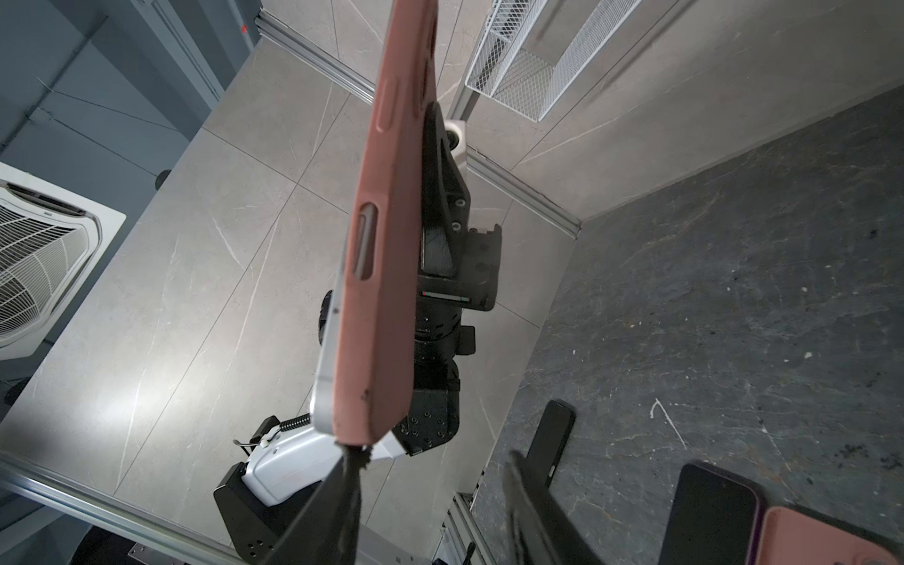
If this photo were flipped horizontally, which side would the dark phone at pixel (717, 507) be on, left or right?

left

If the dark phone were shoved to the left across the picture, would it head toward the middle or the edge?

the middle

